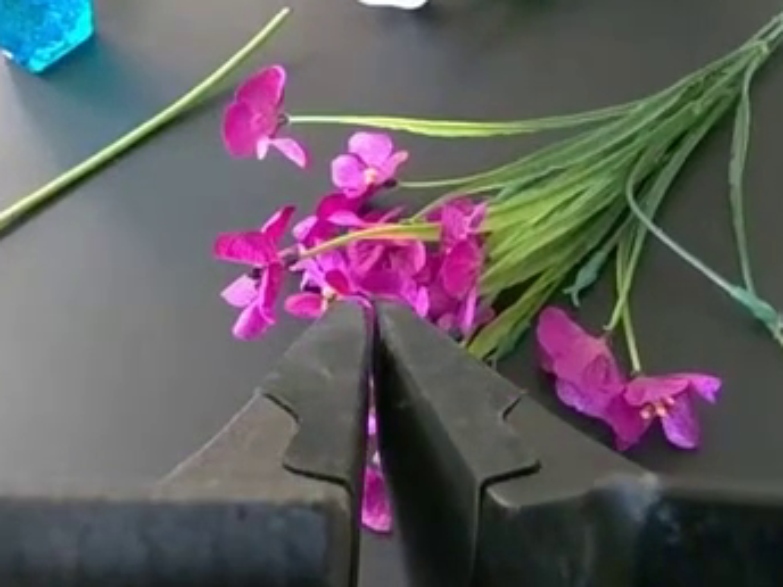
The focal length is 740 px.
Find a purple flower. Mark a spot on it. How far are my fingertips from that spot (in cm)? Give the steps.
Where the fingertips would meet: pixel (376, 341), depth ≈ 11.0 cm
Purple flower: pixel (253, 117), depth ≈ 25.5 cm
Ahead = object depth - fingertip depth = 25.5 - 11.0 = 14.5 cm
Right of the fingertips ≈ -2.9 cm
Down from the fingertips ≈ -5.2 cm
Distance = √(ahead² + right² + down²) = √(14.5² + (-2.9)² + (-5.2)²) = 15.7 cm
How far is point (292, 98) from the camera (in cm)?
34.0
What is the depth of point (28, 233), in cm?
32.0
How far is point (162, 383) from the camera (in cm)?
25.4
